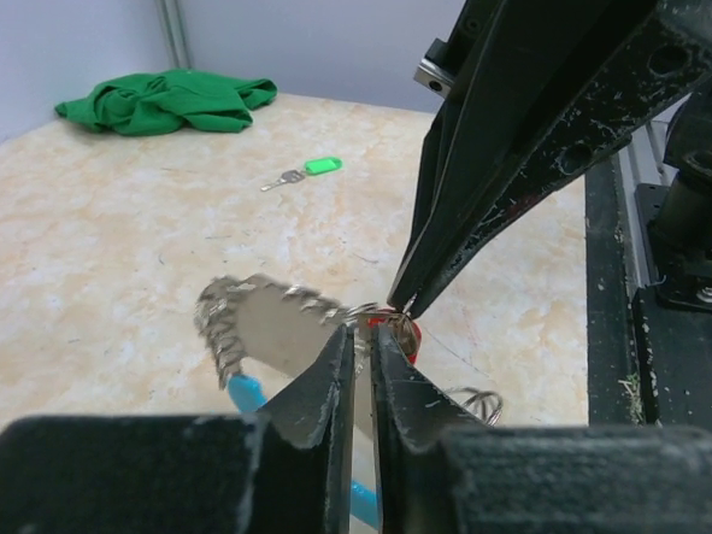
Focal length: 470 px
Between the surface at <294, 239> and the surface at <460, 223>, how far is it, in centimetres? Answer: 30.4 cm
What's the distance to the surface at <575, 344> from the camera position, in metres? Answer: 0.346 m
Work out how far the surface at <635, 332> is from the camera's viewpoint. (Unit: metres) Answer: 0.373 m
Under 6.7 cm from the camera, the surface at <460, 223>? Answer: no
